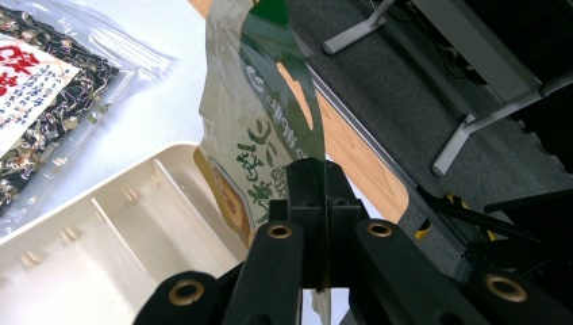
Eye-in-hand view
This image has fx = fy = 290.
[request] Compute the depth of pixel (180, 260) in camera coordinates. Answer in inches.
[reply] 9.9
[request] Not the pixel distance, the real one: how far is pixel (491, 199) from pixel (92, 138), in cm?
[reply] 173.5
